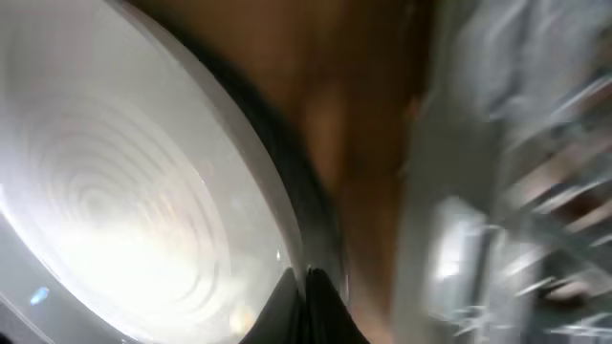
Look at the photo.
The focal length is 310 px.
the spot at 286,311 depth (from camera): 6.6 cm
